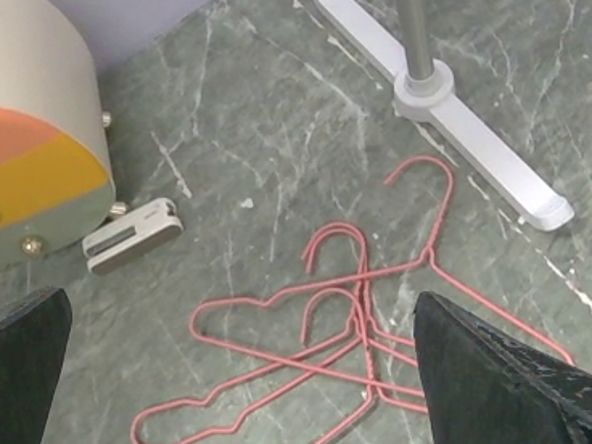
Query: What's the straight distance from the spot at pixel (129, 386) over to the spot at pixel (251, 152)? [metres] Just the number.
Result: 0.266
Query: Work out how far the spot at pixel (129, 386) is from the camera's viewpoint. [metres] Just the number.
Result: 0.593
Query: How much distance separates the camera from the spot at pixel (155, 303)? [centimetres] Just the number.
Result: 62.1
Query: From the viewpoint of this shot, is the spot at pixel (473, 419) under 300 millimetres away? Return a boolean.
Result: True
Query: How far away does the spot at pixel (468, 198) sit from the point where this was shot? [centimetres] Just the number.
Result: 58.1
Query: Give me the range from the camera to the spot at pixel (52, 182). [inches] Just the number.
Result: 21.7
